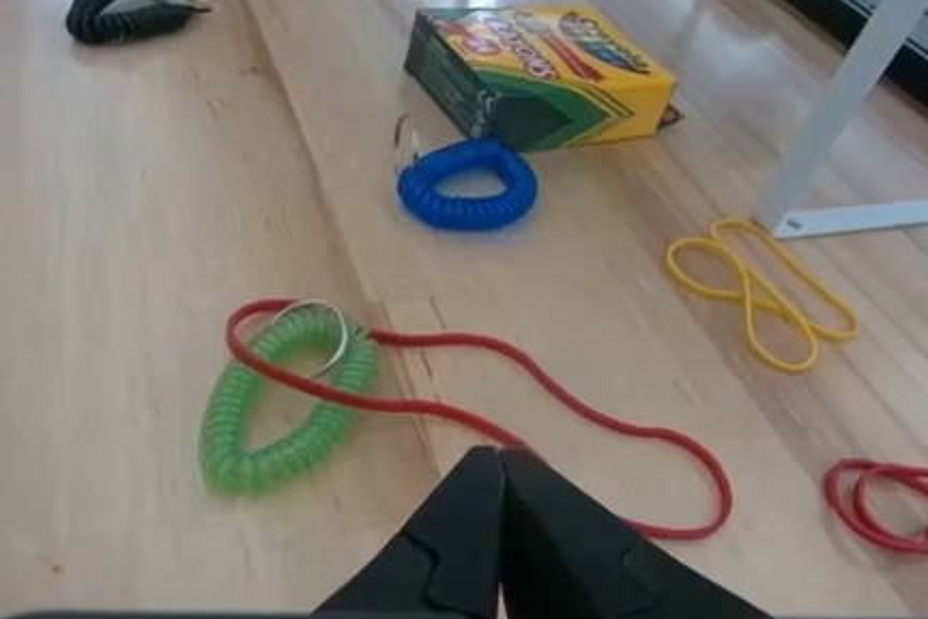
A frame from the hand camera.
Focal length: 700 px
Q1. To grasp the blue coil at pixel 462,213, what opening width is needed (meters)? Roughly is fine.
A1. around 0.05 m

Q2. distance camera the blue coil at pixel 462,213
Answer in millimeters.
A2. around 245 mm

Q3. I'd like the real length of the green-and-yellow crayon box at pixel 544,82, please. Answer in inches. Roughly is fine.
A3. around 4 in

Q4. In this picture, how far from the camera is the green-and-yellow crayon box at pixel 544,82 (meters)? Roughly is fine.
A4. around 0.28 m

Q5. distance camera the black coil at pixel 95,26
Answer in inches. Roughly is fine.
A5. around 11 in

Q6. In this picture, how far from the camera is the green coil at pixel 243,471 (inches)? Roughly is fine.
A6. around 7 in

